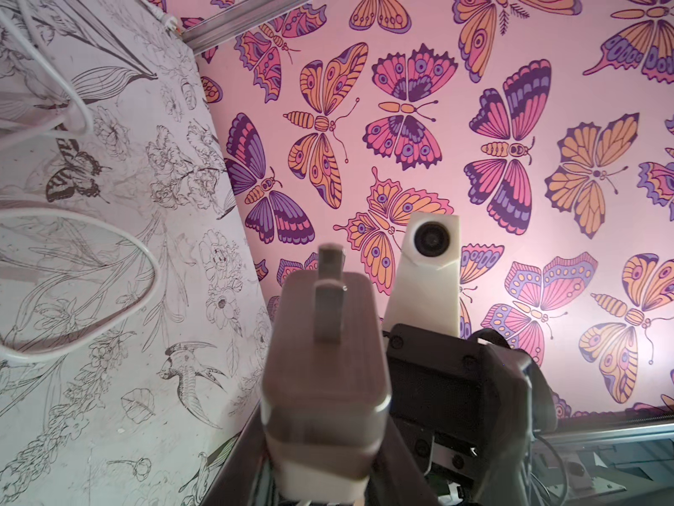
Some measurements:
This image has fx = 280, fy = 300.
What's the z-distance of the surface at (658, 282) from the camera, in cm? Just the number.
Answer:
58.7
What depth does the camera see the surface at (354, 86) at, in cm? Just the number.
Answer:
60.7
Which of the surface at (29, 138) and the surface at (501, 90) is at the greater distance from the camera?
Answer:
surface at (501, 90)
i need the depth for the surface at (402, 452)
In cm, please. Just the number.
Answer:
6.9
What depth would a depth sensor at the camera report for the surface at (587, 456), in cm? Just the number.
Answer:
62.6
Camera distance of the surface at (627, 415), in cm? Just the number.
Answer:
62.4
